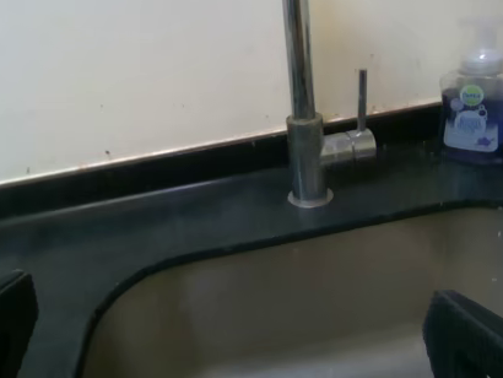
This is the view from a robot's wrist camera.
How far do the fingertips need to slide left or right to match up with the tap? Approximately 8.5 cm right.
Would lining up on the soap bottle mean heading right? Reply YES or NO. YES.
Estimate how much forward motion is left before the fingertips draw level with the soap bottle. 35.4 cm forward.
